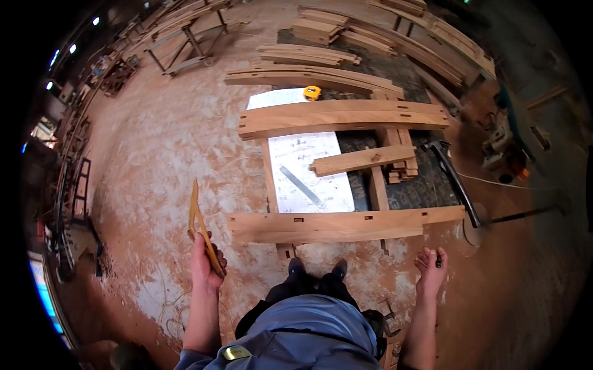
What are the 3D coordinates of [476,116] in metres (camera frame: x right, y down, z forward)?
(1.792, -0.792, 1.368)

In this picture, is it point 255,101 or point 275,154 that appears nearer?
point 275,154

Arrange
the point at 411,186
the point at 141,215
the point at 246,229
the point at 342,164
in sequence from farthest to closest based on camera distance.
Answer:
the point at 141,215 → the point at 411,186 → the point at 342,164 → the point at 246,229

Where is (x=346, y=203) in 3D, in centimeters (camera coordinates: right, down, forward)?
(9.8, 4.0, 52.4)

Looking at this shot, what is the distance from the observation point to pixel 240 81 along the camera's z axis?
0.72 metres

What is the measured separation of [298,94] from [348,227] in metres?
0.56

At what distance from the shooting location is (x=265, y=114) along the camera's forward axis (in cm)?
53.6

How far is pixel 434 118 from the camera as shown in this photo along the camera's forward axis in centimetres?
54.7

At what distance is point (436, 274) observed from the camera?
34.3cm

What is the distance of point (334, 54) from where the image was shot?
0.75m

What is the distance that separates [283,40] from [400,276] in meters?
1.70

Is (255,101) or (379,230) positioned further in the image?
(255,101)

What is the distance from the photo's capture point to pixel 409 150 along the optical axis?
53.3cm

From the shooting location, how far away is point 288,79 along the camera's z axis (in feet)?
2.30

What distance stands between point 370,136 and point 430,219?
37.2cm

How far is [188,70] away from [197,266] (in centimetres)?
258.2

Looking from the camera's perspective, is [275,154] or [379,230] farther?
[275,154]

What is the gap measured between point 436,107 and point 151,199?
2169mm

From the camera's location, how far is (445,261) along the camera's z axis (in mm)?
375

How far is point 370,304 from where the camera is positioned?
1114 mm

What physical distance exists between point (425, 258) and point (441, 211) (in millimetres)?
157

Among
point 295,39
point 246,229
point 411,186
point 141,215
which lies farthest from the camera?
point 141,215

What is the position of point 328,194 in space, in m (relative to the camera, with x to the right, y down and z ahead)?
(0.045, 0.014, 0.526)
